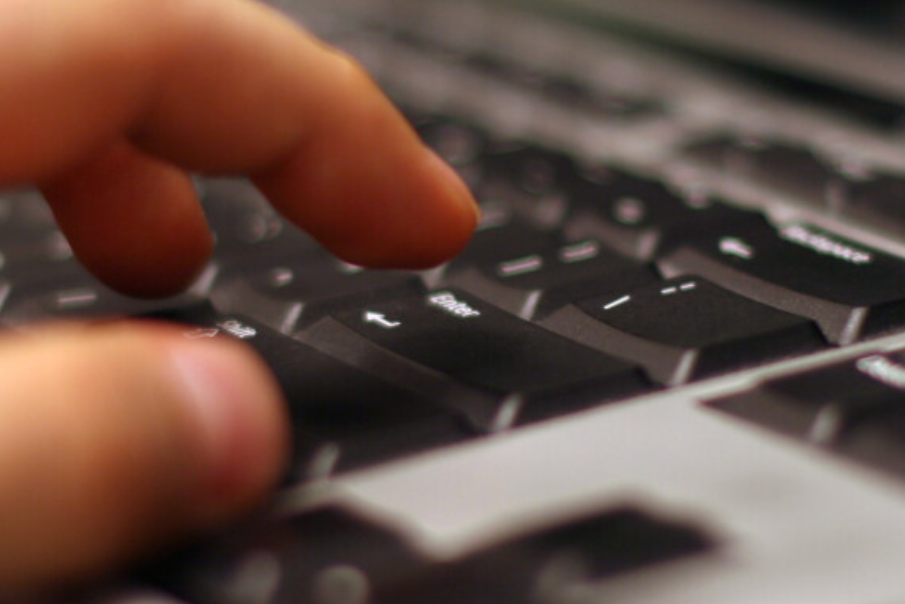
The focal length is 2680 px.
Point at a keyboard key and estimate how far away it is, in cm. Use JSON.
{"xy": [477, 359], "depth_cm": 27.5}
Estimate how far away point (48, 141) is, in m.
0.285
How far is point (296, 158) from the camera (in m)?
0.310
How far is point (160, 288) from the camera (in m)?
0.312
